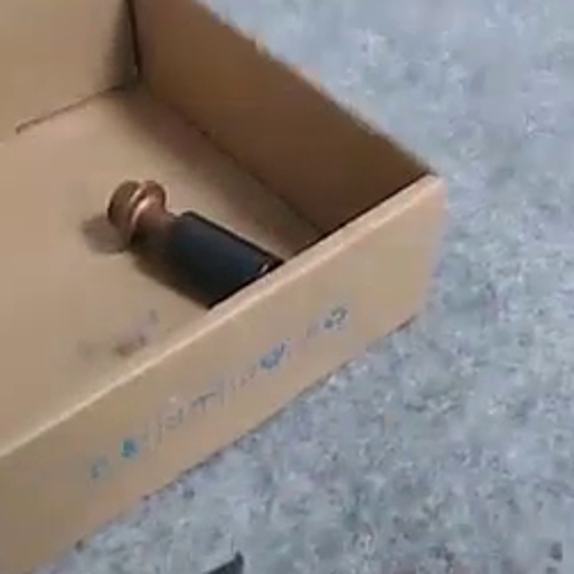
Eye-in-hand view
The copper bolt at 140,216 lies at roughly 0.298m from the camera.
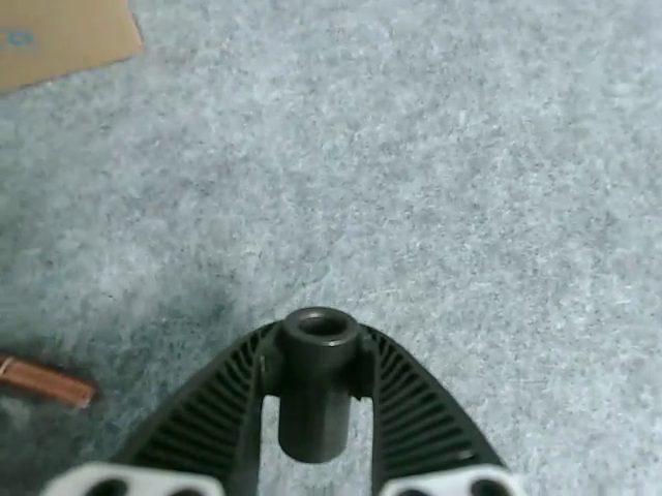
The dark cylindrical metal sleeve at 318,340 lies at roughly 0.109m from the camera.
